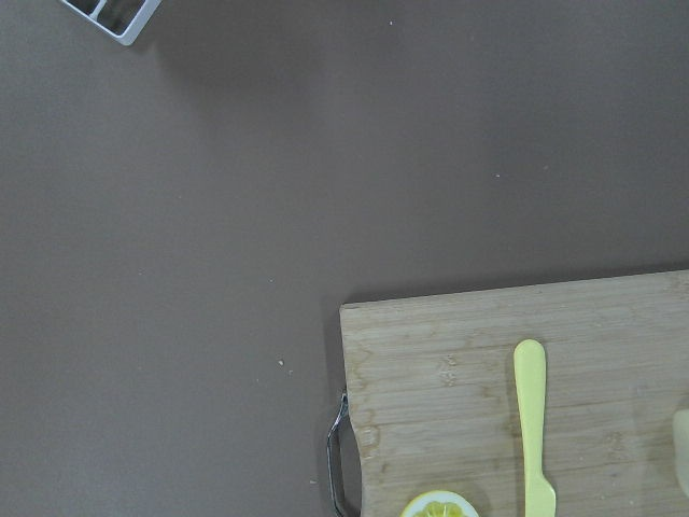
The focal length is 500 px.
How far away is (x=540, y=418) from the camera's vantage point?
346 mm

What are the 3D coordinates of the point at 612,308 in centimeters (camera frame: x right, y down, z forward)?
(18.8, 3.3, 35.3)

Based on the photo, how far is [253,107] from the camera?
1.165 ft

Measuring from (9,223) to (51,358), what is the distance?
0.10 meters

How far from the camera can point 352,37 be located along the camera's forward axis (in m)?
0.36

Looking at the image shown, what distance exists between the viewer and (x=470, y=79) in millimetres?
359

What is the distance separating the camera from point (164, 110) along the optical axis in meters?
0.35

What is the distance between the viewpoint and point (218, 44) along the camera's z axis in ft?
1.16

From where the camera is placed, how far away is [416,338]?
0.35 metres

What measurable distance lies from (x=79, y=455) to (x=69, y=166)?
20.5 cm

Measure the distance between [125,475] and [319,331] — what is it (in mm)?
172

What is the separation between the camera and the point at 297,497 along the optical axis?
1.183 feet

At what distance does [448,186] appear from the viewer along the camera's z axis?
0.36 metres

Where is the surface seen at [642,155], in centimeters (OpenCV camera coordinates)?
(21.7, -7.7, 36.5)

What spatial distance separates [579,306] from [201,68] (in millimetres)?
314

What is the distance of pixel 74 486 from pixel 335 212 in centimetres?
26.9

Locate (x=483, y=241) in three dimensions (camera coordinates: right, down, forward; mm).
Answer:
(100, -14, 362)

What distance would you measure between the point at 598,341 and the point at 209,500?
298mm
